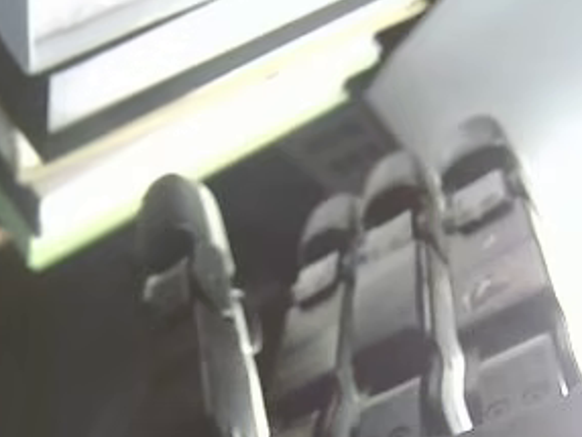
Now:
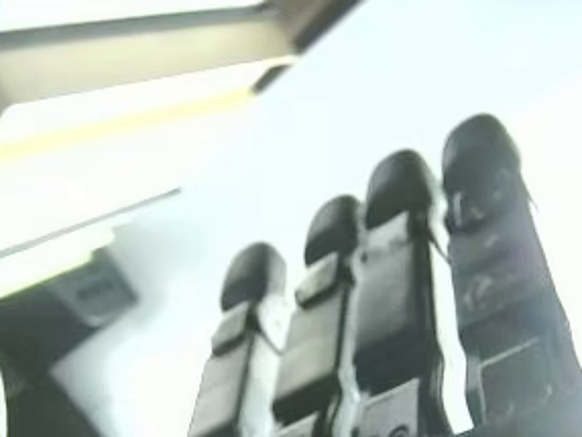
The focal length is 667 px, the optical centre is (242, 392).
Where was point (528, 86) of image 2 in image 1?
out of view
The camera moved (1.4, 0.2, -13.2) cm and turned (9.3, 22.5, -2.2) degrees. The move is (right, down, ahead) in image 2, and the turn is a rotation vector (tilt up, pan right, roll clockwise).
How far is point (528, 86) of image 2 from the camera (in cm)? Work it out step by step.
In image 1: out of view, so can't triangulate
Depth by eye ≈ 37.2 cm
